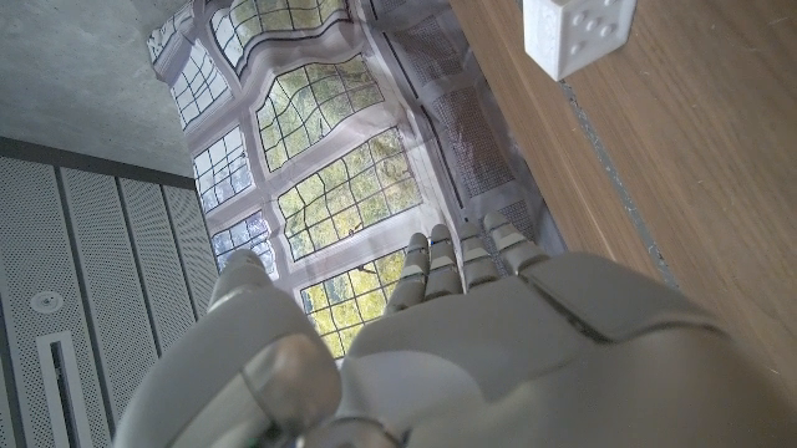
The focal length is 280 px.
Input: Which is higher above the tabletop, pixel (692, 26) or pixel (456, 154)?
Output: pixel (456, 154)
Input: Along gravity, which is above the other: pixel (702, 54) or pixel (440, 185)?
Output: pixel (440, 185)
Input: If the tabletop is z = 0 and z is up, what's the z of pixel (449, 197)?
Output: 16.4 centimetres
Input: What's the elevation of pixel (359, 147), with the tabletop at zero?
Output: 29.6 centimetres
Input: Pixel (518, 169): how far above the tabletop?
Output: 2.1 centimetres
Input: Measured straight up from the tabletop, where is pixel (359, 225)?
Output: 36.0 centimetres
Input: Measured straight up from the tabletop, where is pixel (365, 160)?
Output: 29.3 centimetres
